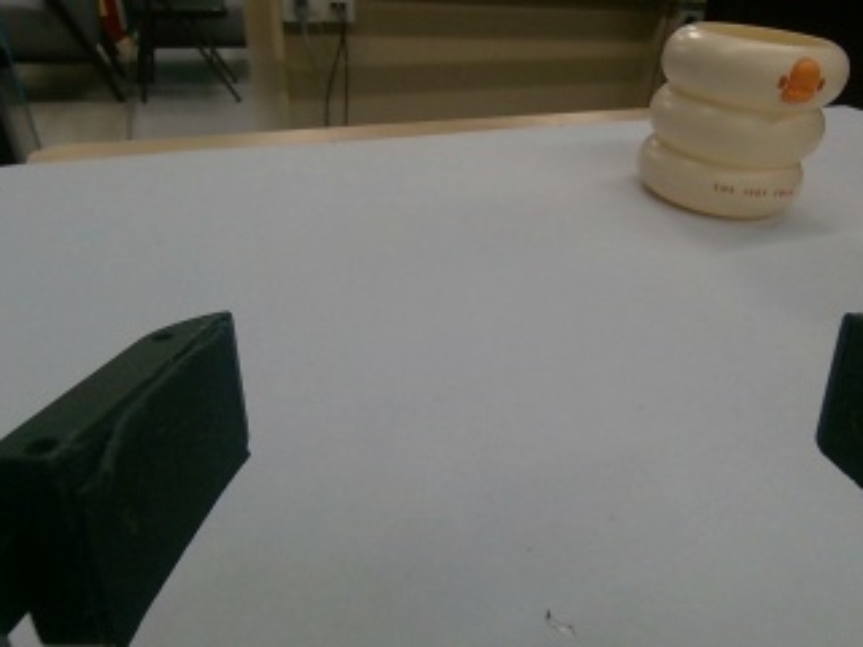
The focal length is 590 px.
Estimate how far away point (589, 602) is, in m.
0.144
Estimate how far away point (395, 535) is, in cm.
15.7
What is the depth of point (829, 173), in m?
0.452
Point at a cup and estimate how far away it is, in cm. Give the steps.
Pixel: (756, 76)
Edge pixels: (654, 100), (822, 140)
Size in pixels = sqrt((822 - 654)^2 + (140 - 100)^2) = 173 px
True size: about 9.9 cm
Depth = focal length * true size / size in pixels = 590 * 9.9 / 173 = 33.8 cm
